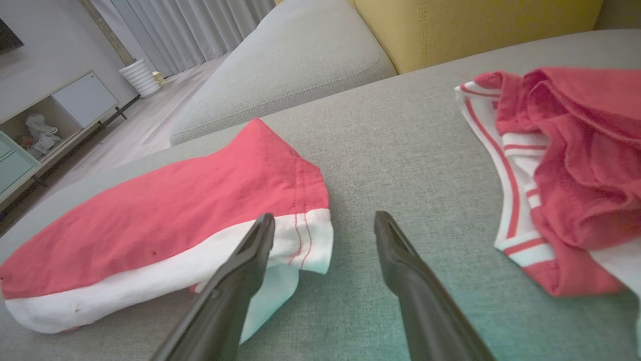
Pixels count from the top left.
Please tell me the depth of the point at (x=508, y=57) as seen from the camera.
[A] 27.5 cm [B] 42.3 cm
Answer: A
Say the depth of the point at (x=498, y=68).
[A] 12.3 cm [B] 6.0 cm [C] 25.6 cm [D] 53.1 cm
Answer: C
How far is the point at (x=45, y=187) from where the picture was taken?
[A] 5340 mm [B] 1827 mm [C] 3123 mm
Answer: B
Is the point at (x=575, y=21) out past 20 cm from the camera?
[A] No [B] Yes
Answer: B
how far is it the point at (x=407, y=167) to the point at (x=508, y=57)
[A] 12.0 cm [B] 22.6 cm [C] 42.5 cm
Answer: B
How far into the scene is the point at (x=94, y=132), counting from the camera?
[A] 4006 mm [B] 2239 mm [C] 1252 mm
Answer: B
